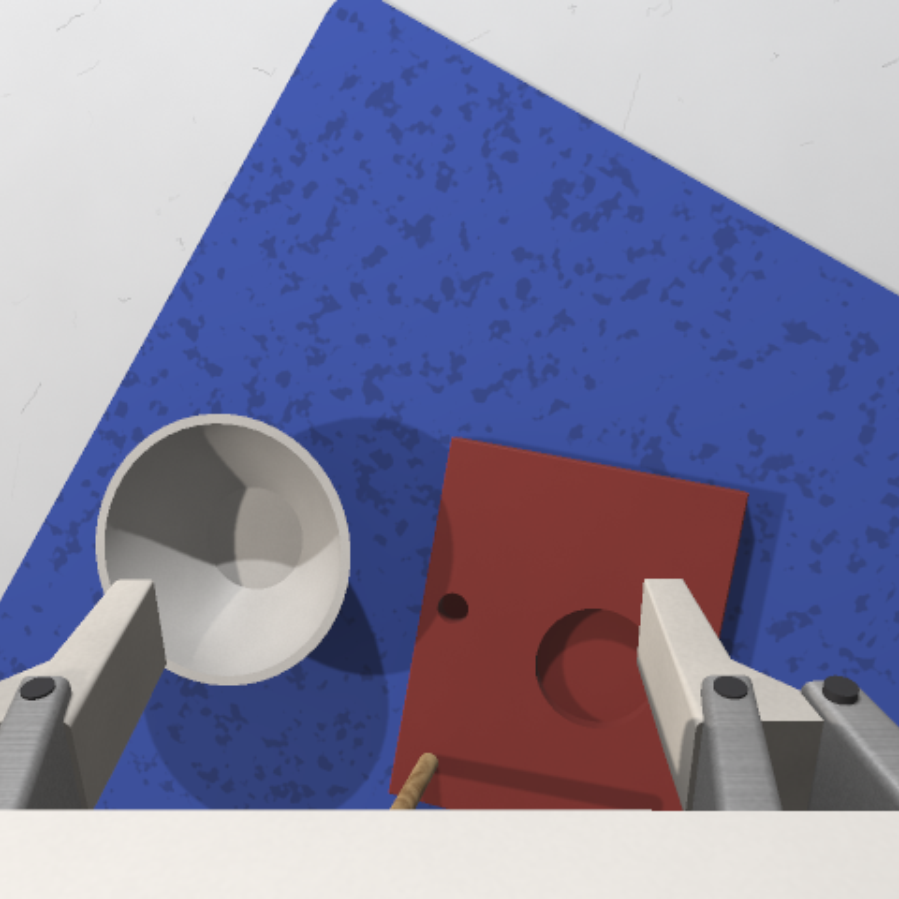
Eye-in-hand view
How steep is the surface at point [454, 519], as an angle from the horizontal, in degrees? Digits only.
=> 0
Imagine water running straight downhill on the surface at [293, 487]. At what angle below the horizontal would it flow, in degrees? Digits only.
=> 43
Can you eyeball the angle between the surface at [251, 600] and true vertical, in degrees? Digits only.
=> 49
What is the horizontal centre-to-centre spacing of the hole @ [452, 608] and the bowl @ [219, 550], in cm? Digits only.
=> 6.9
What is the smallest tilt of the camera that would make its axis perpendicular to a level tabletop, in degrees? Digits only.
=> 11
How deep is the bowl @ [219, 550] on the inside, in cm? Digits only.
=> 2.6
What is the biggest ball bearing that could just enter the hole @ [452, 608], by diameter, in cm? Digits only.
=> 1.0
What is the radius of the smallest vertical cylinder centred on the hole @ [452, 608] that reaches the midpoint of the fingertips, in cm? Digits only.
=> 2.6
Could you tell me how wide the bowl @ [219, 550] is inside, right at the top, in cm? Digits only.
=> 7.5
